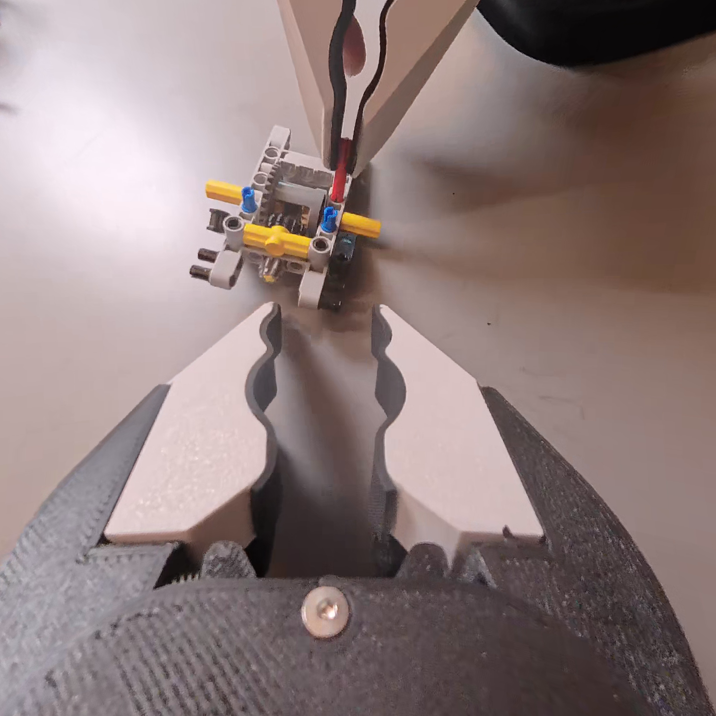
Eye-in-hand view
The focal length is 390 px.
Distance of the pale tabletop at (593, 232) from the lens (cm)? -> 17.1 centimetres
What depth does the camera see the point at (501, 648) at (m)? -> 0.050 metres
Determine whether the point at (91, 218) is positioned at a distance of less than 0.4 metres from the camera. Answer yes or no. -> yes
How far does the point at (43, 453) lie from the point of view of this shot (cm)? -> 14.1 centimetres
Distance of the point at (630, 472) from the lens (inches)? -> 5.7 inches
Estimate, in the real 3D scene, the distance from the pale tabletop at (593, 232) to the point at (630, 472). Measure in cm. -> 9.6 centimetres
